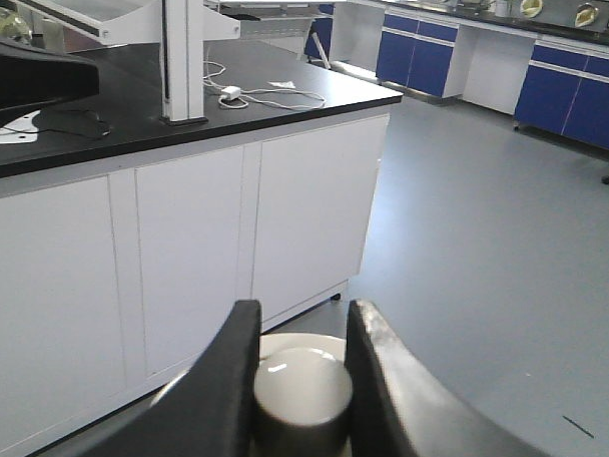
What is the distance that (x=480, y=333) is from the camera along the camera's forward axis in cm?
179.3

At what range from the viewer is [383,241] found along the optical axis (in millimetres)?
2292

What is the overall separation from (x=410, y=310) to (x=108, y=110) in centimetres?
125.5

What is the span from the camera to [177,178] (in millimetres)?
1119

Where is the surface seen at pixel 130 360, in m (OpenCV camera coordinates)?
(-0.441, 0.334, 1.275)

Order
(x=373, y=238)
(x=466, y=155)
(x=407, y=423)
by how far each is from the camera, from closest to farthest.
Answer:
1. (x=407, y=423)
2. (x=373, y=238)
3. (x=466, y=155)

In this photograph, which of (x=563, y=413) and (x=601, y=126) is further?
(x=601, y=126)

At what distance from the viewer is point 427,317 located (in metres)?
1.84

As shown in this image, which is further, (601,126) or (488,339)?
(601,126)

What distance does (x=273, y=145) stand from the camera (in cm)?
127.6

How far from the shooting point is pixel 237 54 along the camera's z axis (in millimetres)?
1830

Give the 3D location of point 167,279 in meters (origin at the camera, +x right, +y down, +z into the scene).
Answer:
(-0.339, 0.125, 1.234)

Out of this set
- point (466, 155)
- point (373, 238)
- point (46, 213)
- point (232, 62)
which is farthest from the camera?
point (466, 155)

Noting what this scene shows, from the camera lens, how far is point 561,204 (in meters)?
2.82

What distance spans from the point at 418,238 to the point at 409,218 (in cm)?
19.1

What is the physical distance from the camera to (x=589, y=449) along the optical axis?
55.35 inches

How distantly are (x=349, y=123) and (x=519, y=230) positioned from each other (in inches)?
57.71

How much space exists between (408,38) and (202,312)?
12.614 ft

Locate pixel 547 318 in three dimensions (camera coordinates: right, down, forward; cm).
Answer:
(91.5, 33.8, 190.5)

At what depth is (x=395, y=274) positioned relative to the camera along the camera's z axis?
81.28 inches

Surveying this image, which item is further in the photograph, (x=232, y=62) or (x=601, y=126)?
(x=601, y=126)

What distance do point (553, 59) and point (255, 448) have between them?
415.8 cm

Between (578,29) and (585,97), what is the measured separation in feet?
1.68
